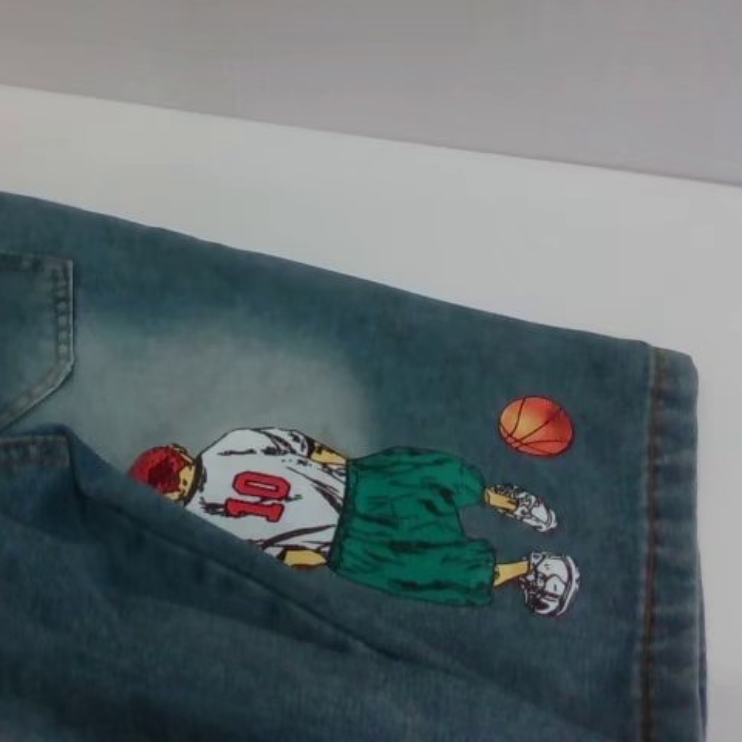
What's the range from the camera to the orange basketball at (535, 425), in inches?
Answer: About 13.9 in
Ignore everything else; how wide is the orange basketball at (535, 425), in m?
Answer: About 0.027 m
